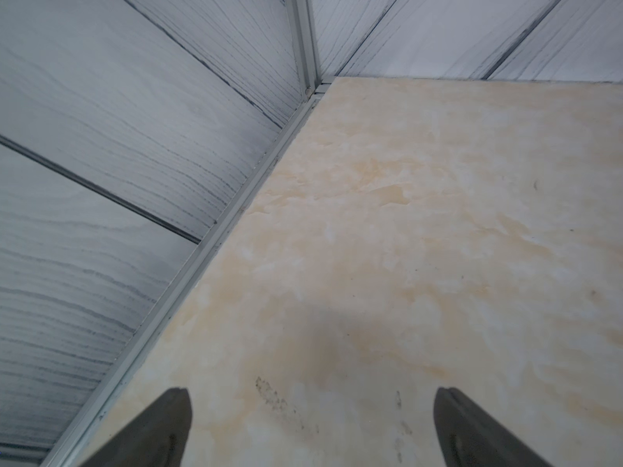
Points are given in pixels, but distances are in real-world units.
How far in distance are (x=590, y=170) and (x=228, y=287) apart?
0.352 m

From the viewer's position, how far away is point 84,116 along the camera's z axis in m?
0.210

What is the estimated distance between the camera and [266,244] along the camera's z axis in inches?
10.38

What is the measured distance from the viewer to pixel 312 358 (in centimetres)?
19.3

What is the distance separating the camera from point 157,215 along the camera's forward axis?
10.83 inches

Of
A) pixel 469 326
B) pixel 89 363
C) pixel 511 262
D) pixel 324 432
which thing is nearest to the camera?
pixel 324 432

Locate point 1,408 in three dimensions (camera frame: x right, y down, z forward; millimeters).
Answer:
(-246, 130, 192)

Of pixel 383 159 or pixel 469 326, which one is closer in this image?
pixel 469 326

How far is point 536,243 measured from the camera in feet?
0.723

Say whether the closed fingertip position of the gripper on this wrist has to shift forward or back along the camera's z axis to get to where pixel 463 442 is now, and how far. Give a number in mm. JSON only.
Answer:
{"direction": "back", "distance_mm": 19}

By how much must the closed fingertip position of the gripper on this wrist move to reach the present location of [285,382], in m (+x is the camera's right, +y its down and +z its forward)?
(-0.016, 0.047, 0.093)

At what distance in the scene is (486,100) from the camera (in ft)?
1.118

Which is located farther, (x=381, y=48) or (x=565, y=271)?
(x=381, y=48)

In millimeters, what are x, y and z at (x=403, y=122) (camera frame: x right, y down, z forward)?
(116, -131, 342)

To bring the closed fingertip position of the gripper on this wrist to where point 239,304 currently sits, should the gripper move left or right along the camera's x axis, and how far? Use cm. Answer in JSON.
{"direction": "left", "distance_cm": 6.1}

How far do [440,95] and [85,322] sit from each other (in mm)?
474

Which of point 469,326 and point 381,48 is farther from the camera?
point 381,48

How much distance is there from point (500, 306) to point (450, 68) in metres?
0.312

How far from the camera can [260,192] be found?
0.313 meters

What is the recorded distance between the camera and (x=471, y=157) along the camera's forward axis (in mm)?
287

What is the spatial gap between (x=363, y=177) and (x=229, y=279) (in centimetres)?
17.5

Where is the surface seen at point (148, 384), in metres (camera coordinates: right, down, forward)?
(-0.131, 0.114, 0.200)

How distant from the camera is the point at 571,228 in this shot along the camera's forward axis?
0.224 m

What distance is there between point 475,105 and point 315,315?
31.6cm

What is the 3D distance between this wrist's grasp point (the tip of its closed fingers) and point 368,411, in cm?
10.2

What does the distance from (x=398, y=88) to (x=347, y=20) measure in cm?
10.9

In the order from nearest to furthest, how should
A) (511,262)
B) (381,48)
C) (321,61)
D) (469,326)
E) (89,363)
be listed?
(469,326), (511,262), (89,363), (381,48), (321,61)
